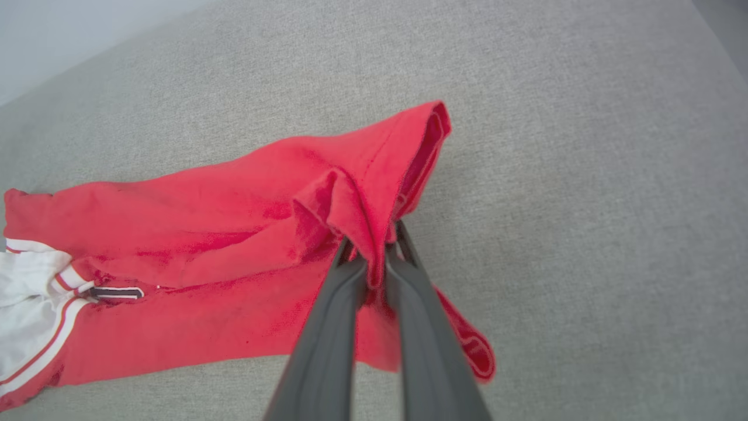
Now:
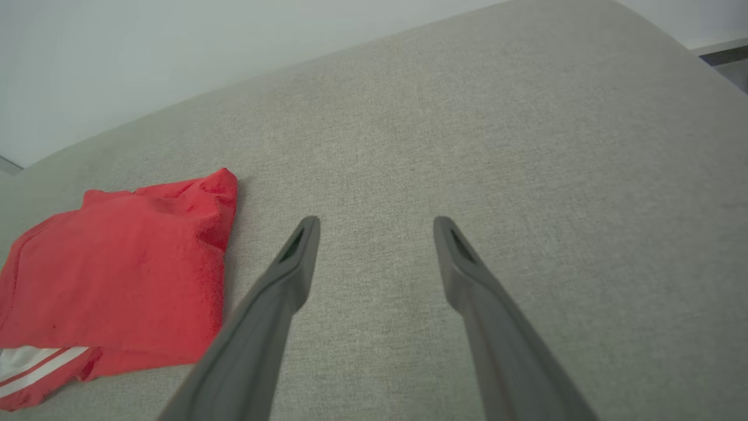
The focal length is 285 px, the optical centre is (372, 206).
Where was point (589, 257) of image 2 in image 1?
[512, 286]
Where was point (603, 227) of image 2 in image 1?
[532, 252]
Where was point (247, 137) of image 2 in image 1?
[166, 120]
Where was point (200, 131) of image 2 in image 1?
[115, 108]
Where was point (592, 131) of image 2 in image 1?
[545, 129]
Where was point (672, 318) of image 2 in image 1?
[579, 352]
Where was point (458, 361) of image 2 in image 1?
[378, 384]
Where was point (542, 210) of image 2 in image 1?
[473, 231]
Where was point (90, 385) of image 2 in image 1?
[64, 389]
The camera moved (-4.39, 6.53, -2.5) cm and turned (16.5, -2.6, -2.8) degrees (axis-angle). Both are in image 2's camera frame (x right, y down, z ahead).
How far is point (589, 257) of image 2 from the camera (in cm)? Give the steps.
In image 1: (512, 286)
Lens distortion: small
With the camera's turn undone = (512, 286) rotated by (-16.5, 2.6, 2.8) degrees = (543, 398)
Disparity in y = 398 − 257 = 141 px
Pixels from centre = 398 − 206 = 192 px
Depth = (focal length × move down − pixels from centre × move ahead) ÷ disparity = (285 × 6.53 − 192 × (-2.5)) ÷ 141 = (1861.05 − (-480)) ÷ 141 = 2341.05 ÷ 141 = 16.6 cm
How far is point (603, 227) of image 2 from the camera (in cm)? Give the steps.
In image 1: (532, 252)
Lens distortion: small
With the camera's turn undone = (532, 252) rotated by (-16.5, 2.6, 2.8) degrees = (562, 355)
Disparity in y = 355 − 227 = 128 px
Pixels from centre = 355 − 206 = 149 px
Depth = (focal length × move down − pixels from centre × move ahead) ÷ disparity = (285 × 6.53 − 149 × (-2.5)) ÷ 128 = (1861.05 − (-372.5)) ÷ 128 = 2233.55 ÷ 128 = 17.4 cm
